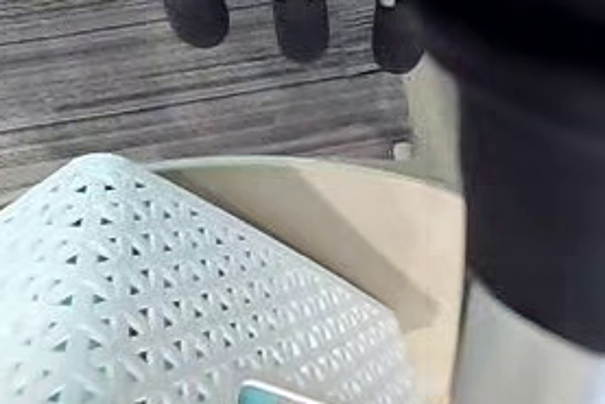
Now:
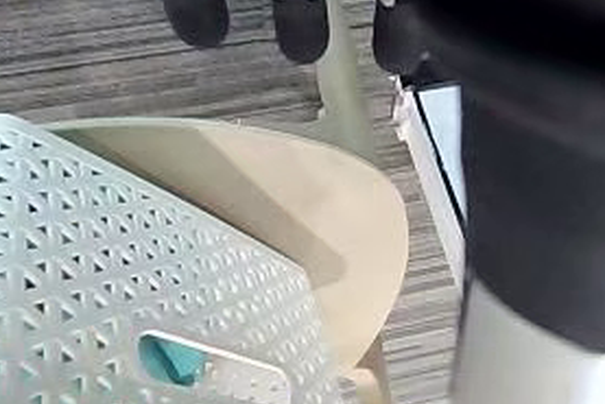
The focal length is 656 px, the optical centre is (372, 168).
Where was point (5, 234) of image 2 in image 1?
[109, 278]
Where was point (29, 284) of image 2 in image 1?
[132, 332]
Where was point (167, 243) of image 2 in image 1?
[262, 286]
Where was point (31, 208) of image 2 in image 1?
[134, 251]
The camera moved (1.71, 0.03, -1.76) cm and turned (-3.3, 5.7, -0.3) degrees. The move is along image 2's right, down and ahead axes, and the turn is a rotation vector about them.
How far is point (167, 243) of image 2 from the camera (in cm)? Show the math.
Match in image 1: (262, 286)
Lens distortion: small
With the camera's turn undone = (262, 286) rotated by (3.3, -5.7, 0.3) degrees = (194, 249)
Shift in x = 194 − 167 = 27 px
Pixels from centre = 194 − 372 = -178 px
Depth = (focal length × move right − pixels from centre × move ahead) ÷ shift = (656 × 1.71 − (-178) × (-1.76)) ÷ 27 = (1121.76 − 313.28) ÷ 27 = 808.48 ÷ 27 = 29.9 cm
